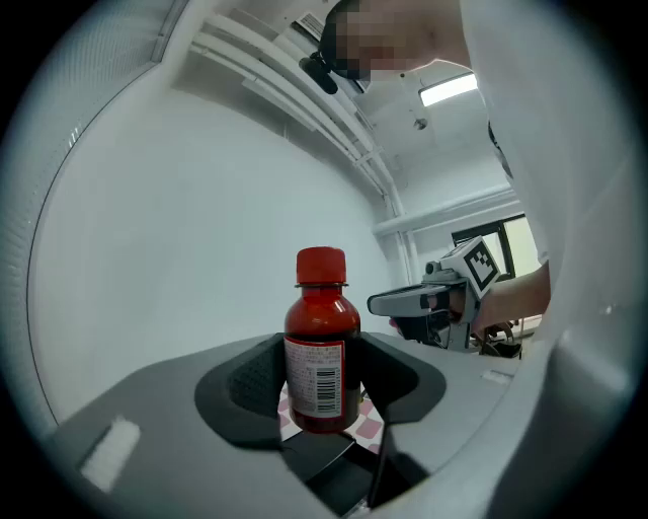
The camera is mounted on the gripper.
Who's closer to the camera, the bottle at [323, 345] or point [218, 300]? bottle at [323, 345]
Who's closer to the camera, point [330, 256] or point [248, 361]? point [248, 361]
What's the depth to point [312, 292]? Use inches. 3.9
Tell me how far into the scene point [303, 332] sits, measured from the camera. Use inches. 3.6
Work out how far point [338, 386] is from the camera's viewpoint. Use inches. 3.2
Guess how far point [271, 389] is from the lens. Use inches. 3.2
